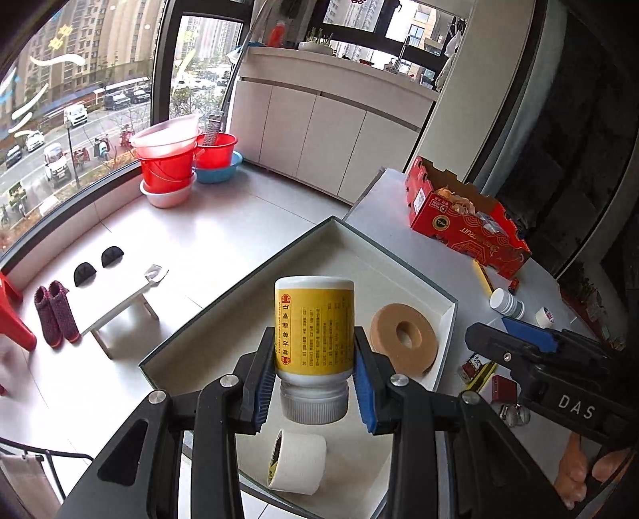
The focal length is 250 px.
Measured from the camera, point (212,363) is 189 millimetres away.
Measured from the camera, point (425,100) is 856 millimetres away.
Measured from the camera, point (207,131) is 1187 millimetres away.
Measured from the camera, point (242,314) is 230 millimetres away.
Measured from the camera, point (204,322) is 192 millimetres away.
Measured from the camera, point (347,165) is 1256 millimetres away.
